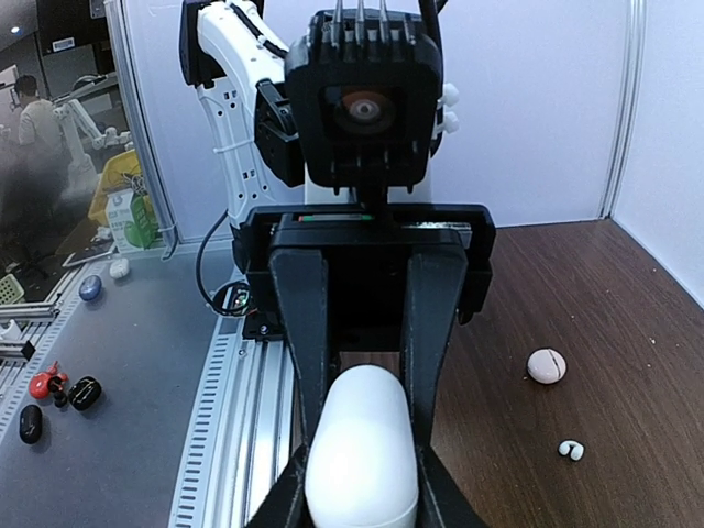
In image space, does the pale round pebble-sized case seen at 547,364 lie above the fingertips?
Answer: yes
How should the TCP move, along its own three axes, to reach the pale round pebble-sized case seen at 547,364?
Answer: 0.234m right, then 0.196m down, then 0.265m forward
